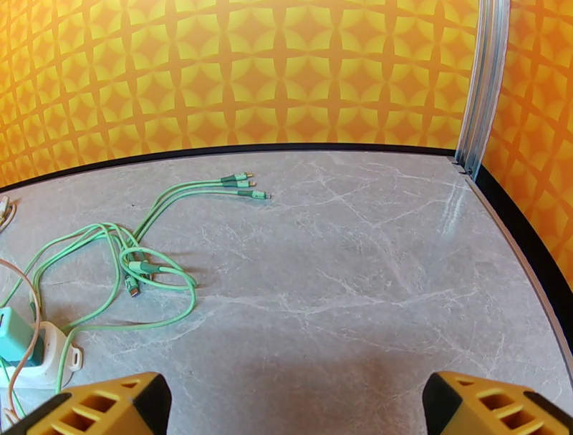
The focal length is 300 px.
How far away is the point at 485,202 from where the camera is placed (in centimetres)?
33.2

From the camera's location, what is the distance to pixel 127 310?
21.7cm

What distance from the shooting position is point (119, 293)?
0.229 m

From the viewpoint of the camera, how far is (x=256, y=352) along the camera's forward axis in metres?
0.196

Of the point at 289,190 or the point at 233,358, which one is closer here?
the point at 233,358

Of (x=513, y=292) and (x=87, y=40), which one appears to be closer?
(x=513, y=292)

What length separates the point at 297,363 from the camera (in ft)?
0.626

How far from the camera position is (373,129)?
1.420 ft

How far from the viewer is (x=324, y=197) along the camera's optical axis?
1.080 feet

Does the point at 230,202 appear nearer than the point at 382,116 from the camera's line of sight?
Yes

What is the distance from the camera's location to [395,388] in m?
0.173

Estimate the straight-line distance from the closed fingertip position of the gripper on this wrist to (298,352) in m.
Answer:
0.112

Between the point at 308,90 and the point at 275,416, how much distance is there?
39.1 centimetres

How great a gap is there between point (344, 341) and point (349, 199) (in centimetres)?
16.8

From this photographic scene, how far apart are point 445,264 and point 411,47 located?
0.309 metres

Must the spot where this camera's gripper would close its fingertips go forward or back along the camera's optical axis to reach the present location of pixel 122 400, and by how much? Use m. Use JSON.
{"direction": "back", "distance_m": 0.026}

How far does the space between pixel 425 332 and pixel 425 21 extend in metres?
0.402

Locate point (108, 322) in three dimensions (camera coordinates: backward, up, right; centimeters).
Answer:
(-20.7, -7.4, -15.8)

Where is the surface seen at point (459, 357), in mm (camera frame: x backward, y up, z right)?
(-185, -91, 120)

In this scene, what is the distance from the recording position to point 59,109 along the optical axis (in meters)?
0.359

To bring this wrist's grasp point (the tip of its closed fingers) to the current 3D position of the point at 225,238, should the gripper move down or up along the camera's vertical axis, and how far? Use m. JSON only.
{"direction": "up", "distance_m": 0.045}

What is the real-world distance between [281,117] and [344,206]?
0.187 m

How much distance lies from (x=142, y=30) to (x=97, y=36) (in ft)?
0.282

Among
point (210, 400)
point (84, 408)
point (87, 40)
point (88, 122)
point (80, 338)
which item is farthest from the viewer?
point (88, 122)

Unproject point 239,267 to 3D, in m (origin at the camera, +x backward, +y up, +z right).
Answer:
(-0.256, -0.028, -0.049)

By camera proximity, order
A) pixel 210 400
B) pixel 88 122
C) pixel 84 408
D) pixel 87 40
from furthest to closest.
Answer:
pixel 88 122, pixel 87 40, pixel 210 400, pixel 84 408

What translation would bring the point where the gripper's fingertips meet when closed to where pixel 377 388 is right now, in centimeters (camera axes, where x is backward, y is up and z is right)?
(-8.4, -5.2, 5.1)
